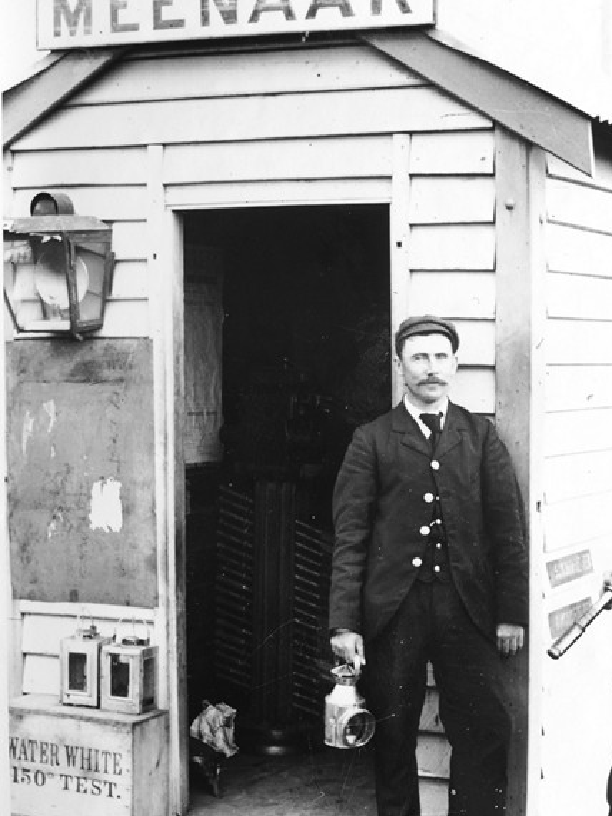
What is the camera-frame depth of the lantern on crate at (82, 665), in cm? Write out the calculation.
Edges: (90, 622), (80, 706)
Physical size across the view ≈ 34.4 cm
Size in pixels = √((90 - 80)² + (706 - 622)²) = 85 px
Focal length ≈ 1350 px
Depth = focal length × physical size / size in pixels = 1350 × 34.4 / 85 = 546.4 cm
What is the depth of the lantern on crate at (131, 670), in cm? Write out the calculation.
Edges: (129, 636), (129, 714)
Physical size across the view ≈ 31.1 cm
Size in pixels = 714 - 636 = 78 px
Depth = focal length × physical size / size in pixels = 1350 × 31.1 / 78 = 538.3 cm
